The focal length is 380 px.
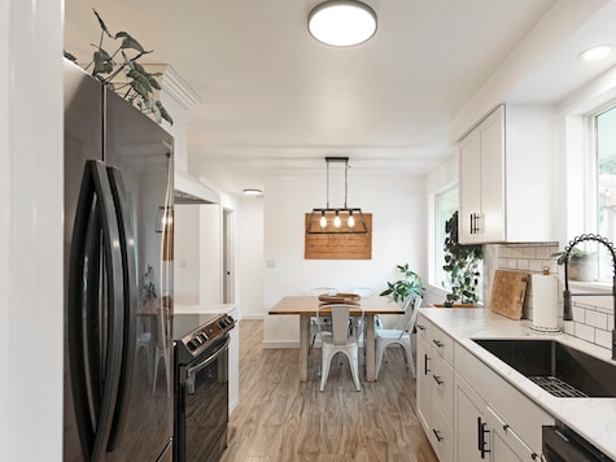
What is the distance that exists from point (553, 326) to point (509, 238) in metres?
0.56

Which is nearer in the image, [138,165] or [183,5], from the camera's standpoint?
[138,165]

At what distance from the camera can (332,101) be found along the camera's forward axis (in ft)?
9.42

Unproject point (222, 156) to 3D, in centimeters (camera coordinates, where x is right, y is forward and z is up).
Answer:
(-98, 460, 86)

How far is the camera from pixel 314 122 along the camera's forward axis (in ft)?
11.0

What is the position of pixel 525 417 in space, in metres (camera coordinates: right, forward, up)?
(0.74, 1.22, -0.63)

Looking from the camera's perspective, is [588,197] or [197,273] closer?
[588,197]

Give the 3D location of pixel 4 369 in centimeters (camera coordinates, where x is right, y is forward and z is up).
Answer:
(-31, 42, -14)

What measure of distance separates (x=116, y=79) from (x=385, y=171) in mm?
3624

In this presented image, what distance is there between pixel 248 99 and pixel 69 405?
2401 millimetres

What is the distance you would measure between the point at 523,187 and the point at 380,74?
113 centimetres

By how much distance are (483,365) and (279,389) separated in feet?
8.68

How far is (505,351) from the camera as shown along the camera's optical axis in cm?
193

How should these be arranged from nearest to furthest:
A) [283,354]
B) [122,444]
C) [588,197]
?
1. [122,444]
2. [588,197]
3. [283,354]

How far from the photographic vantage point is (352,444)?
8.77 ft

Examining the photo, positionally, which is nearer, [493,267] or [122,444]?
[122,444]

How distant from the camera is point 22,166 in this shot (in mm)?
444

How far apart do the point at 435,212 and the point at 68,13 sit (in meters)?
4.57

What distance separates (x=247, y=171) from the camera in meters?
5.47

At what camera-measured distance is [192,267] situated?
3.90 meters

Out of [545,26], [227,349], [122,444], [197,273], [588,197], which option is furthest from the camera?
[197,273]

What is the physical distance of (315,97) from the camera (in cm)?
280

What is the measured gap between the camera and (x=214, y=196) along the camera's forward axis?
2905mm
